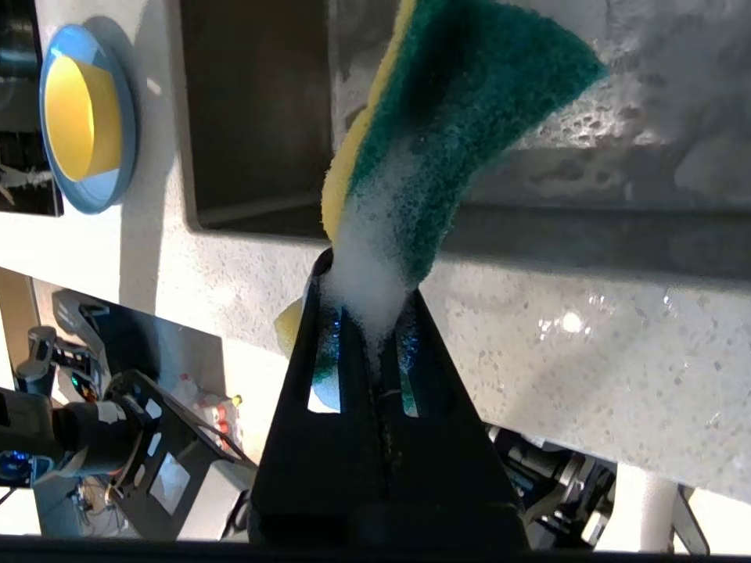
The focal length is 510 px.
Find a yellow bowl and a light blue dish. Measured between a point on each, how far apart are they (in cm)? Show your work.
Yellow bowl: at (81, 100), depth ≈ 48.4 cm
Light blue dish: at (95, 192), depth ≈ 56.2 cm
Offset in the image plane ≈ 7.8 cm
Depth offset = 56.2 − 48.4 = 7.8 cm
Distance = √(offset in the image plane² + depth offset²) = √(7.8² + 7.8²) = 11.0 cm
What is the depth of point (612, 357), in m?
0.265
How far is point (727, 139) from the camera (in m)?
0.365
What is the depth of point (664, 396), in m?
0.252
